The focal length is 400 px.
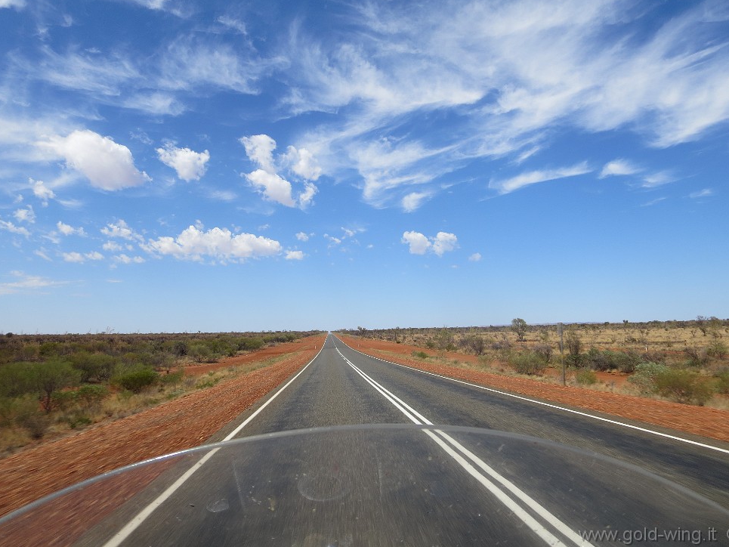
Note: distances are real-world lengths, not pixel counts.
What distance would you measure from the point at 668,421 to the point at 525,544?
8.85 m

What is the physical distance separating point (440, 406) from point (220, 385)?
1304 cm

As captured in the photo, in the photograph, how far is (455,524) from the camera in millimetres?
3486

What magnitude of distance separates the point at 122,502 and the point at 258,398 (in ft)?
32.5

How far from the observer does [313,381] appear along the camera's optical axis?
19.2 meters

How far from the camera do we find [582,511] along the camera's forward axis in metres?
3.75

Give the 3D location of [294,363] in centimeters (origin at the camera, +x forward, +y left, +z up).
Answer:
(3434, 599, -772)

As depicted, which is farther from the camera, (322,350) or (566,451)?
(322,350)

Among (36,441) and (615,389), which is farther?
(615,389)

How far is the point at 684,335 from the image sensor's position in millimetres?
53789

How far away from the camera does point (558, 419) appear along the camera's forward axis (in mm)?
9158

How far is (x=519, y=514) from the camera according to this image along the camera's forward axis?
3756 mm

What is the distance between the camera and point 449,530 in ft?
11.0

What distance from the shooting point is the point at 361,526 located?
3.46m

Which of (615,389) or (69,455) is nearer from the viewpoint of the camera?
(69,455)

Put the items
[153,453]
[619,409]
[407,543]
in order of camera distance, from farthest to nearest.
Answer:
[619,409] → [153,453] → [407,543]

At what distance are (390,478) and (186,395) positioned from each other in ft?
49.5

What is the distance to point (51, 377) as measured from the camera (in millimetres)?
16156

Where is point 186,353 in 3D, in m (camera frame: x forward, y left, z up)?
(49.39, 21.81, -9.87)

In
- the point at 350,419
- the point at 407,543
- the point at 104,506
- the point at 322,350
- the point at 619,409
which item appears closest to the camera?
the point at 407,543

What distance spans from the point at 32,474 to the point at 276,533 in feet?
20.3

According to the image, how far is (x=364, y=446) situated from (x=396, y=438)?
2.67ft

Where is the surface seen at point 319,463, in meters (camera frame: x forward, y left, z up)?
(5.38, 0.60, -2.55)
